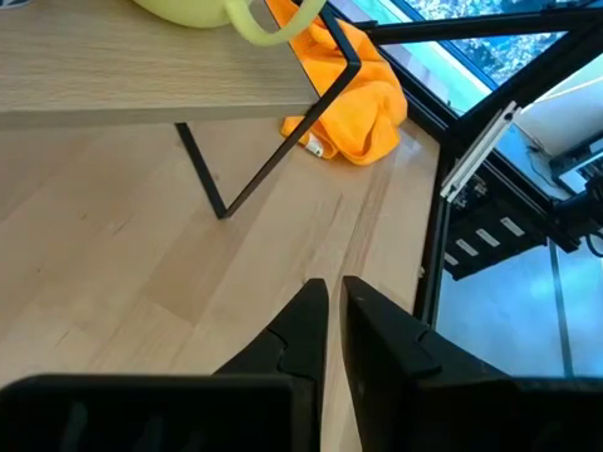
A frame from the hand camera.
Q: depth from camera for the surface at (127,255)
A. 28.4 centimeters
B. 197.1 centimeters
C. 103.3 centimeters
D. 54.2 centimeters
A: A.
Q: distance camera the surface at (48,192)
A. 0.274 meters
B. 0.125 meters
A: A.
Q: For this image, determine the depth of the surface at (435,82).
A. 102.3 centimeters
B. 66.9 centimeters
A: B.
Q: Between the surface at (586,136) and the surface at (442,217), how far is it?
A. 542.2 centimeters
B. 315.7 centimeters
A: B.
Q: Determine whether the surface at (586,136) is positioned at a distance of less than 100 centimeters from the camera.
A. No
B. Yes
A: A.
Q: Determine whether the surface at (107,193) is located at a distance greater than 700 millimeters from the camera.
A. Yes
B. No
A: B.
